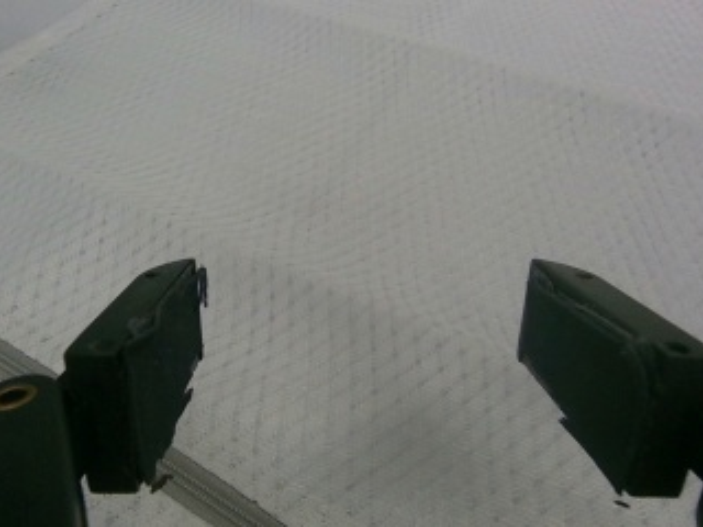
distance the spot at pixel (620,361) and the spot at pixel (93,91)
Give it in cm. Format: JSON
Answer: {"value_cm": 25.8}
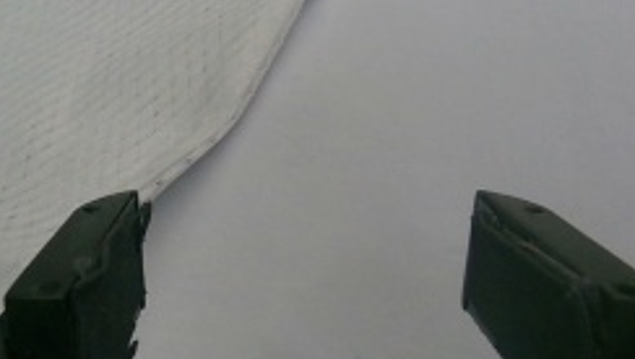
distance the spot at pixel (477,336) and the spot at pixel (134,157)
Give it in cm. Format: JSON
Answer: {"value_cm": 12.5}
